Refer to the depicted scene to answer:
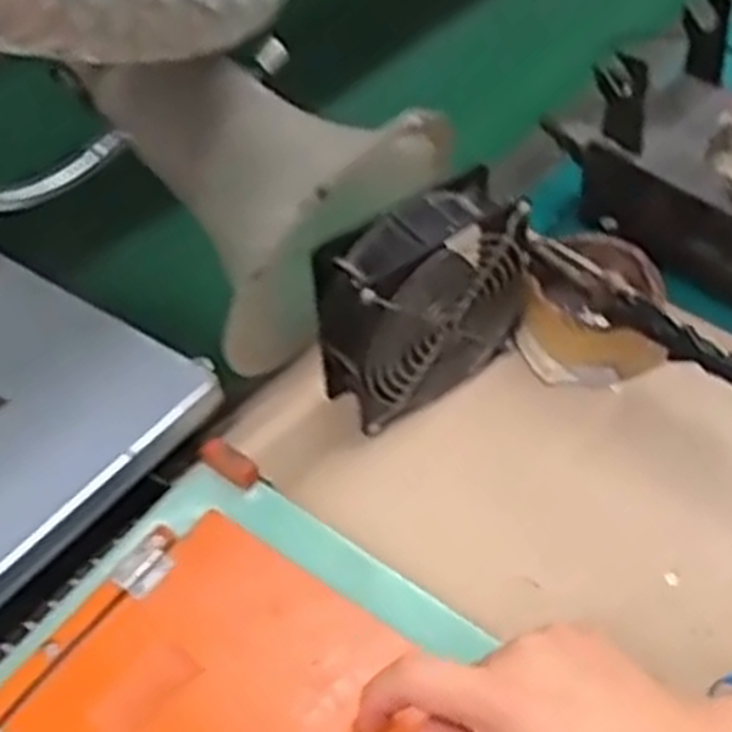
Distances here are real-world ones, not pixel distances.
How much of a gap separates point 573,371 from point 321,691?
0.262 meters

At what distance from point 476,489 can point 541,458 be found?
0.041m

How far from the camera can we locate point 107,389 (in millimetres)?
557

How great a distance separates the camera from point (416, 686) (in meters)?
0.417

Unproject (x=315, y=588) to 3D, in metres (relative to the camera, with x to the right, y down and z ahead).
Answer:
(-0.024, 0.109, 0.494)

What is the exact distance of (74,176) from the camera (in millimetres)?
618

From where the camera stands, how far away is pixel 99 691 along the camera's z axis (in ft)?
1.482

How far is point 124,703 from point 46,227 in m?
0.323

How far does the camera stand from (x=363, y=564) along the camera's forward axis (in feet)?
1.669

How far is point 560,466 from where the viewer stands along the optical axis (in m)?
0.573

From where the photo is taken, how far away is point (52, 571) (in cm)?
51.4

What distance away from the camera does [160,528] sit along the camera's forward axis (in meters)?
0.503

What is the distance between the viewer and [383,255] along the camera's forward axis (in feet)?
1.769

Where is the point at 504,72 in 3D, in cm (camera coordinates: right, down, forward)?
(17.8, -36.4, 133.7)

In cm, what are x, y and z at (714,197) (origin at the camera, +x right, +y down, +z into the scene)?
(21.4, -10.1, 62.7)
